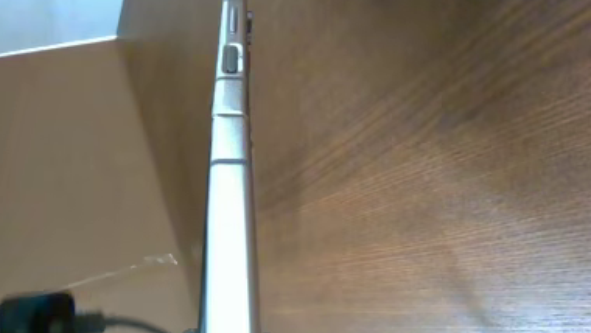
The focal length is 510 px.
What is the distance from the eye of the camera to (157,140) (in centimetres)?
81.5

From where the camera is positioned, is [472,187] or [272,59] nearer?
[472,187]

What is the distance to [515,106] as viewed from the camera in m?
0.250

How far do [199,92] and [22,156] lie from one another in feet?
1.283

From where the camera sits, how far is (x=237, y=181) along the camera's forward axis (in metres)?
0.098

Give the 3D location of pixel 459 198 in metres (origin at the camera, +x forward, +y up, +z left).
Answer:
(0.291, -0.018, -0.090)

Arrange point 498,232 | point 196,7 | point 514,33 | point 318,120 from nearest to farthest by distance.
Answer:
1. point 514,33
2. point 498,232
3. point 318,120
4. point 196,7

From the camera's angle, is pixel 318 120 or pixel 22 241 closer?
pixel 318 120

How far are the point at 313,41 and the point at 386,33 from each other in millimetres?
80

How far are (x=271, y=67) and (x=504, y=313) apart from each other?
0.263m

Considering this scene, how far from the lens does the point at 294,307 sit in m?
0.503

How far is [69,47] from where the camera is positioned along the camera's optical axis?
0.870 meters

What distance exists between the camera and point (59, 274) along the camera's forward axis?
2.511ft

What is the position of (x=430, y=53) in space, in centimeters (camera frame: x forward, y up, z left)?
(28.7, 6.2, -7.3)

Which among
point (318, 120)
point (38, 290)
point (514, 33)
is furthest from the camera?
point (38, 290)

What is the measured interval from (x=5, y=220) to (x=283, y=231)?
0.522 meters

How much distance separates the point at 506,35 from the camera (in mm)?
246

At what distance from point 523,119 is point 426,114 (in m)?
0.060

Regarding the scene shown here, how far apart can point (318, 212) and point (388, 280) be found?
0.287ft

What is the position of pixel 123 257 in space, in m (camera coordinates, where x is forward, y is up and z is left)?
(0.811, -0.151, 0.285)

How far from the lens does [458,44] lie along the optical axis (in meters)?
0.270

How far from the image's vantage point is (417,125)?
0.307 metres

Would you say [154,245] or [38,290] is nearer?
[38,290]
